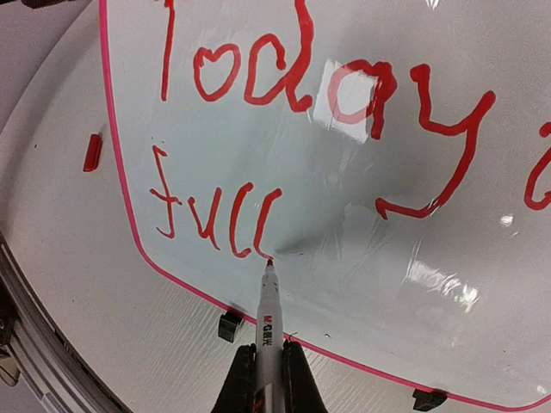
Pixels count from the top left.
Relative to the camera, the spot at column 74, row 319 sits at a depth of 26.4 cm.
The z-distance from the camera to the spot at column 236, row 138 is 13.0 cm.
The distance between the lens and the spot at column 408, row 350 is 15.3 cm.
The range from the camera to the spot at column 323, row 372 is 21.1 cm.
